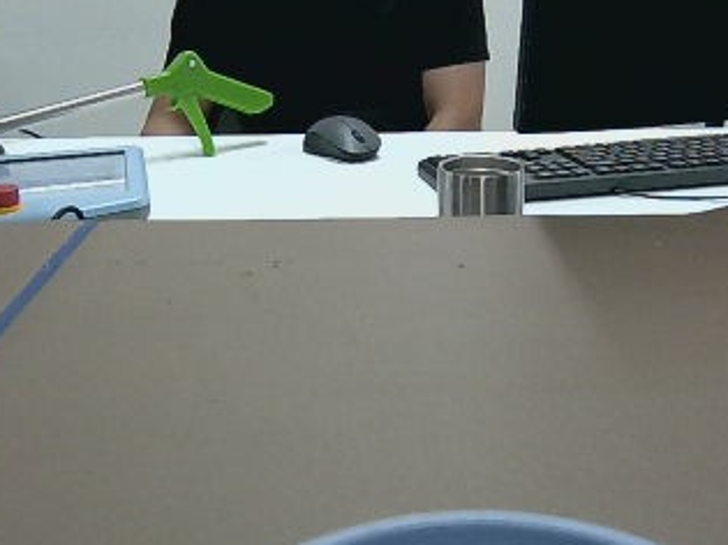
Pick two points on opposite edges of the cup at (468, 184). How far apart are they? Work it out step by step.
Real size ≈ 5.5 cm
Endpoints: (437, 184), (523, 184)
Size in pixels = 523 - 437 = 86 px
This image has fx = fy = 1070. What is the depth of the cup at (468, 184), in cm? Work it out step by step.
Distance = focal length · real size / size in pixels = 1070 · 5.5 / 86 = 68.4 cm
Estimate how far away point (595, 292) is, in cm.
54.3
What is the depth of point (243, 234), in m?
0.641
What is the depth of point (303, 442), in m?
0.399
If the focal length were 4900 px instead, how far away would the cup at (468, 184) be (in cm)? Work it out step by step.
Distance = focal length · real size / size in pixels = 4900 · 5.5 / 86 = 313.4 cm
